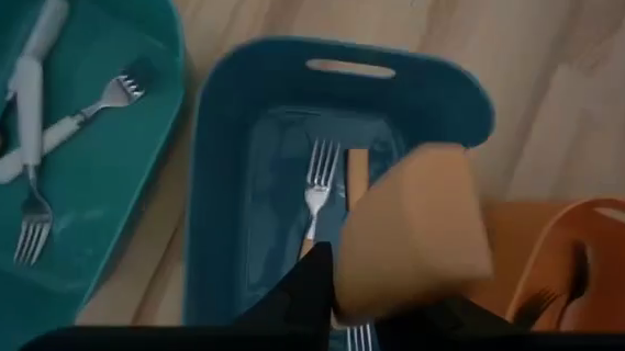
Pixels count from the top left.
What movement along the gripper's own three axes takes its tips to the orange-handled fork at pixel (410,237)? Right by 5 millimeters, up by 29 millimeters, back by 43 millimeters
